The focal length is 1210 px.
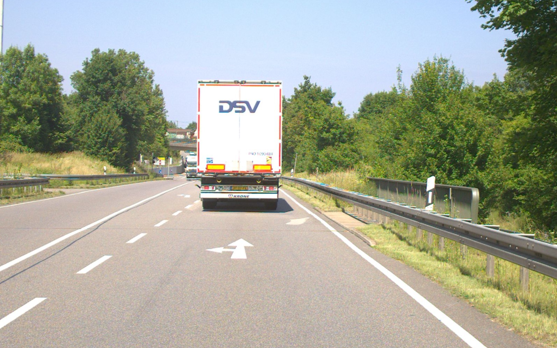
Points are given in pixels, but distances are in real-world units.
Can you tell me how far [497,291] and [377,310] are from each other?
6.97ft

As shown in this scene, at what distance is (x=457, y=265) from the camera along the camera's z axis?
17054 mm

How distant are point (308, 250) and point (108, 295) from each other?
7.59m

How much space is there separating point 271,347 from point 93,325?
2.03 meters

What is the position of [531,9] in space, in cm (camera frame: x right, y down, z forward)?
(469, -303, 2243)

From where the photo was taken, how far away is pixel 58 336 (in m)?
10.2

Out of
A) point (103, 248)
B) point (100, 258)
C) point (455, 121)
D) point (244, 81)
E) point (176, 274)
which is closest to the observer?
point (176, 274)

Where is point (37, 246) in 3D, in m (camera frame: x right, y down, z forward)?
(-4.07, 1.22, 20.35)

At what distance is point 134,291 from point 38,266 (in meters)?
3.45

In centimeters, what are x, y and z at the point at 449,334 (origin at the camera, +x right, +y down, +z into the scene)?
(151, 141, 1069)

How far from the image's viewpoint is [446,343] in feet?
33.0

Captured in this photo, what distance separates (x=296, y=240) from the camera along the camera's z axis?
23135 mm

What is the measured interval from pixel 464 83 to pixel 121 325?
123 ft

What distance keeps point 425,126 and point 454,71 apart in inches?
341

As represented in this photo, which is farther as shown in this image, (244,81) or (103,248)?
(244,81)

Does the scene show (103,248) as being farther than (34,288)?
Yes

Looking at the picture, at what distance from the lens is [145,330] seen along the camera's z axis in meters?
10.8

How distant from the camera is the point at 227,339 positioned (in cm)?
1018

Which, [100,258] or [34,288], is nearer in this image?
[34,288]

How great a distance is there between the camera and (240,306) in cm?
1237

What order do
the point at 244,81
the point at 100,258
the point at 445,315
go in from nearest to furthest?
the point at 445,315, the point at 100,258, the point at 244,81

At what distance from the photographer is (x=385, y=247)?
70.3 feet

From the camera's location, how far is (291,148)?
35.6 meters
